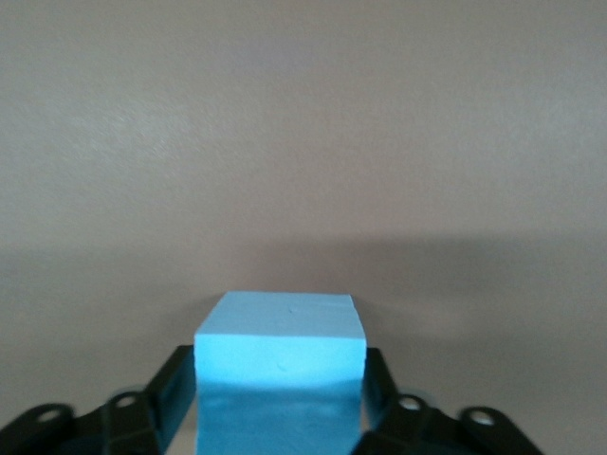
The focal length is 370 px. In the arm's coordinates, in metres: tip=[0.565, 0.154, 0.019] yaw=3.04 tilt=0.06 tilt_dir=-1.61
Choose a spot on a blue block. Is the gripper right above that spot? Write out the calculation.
Blue block: pixel (281, 366)
Going straight down, the gripper lands at: (281, 362)
Offset right in the picture ≈ 0.003 m
Offset up in the picture ≈ 0.014 m
Picture right, in the arm's axes = (cos(yaw), sin(yaw)) = (cos(3.04), sin(3.04)) = (-0.995, 0.101)
Picture up, in the arm's axes = (-sin(yaw), cos(yaw)) = (-0.101, -0.995)
Move = offset right × picture right + offset up × picture up = 0.003 × (-0.995, 0.101) + 0.014 × (-0.101, -0.995) = (-0.004, -0.014) m
New position = tip + move = (0.565, 0.154) + (-0.004, -0.014) = (0.561, 0.140) m
Length of the move = √((-0.004)² + (-0.014)²) = 0.015 m
Lined up (within 0.02 m)? 0.015 < 0.02, so yes
